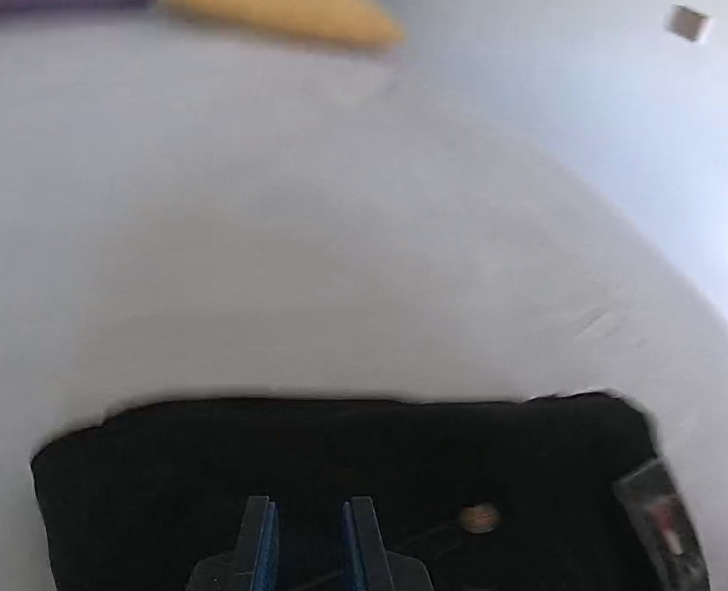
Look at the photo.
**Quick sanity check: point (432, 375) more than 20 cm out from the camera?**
yes

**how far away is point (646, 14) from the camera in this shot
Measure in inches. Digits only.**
56.2

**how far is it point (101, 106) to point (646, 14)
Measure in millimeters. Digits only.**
1705

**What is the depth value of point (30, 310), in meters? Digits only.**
0.270

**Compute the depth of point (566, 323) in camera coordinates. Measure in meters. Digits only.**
0.438

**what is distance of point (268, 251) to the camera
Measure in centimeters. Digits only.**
38.5

